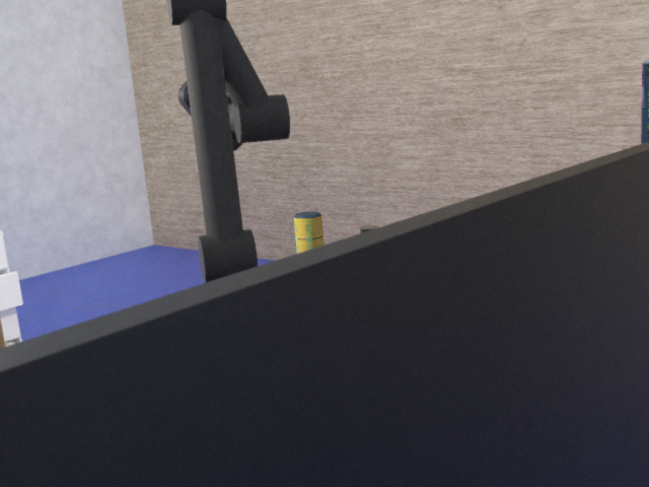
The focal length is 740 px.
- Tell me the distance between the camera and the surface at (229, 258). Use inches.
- About 41.2 inches.
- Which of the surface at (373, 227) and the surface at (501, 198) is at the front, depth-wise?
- The surface at (501, 198).
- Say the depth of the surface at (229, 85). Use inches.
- About 42.6 inches.
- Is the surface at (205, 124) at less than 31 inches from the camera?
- No.
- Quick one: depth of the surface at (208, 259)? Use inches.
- About 40.9 inches.
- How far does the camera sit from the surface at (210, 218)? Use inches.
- About 41.4 inches.
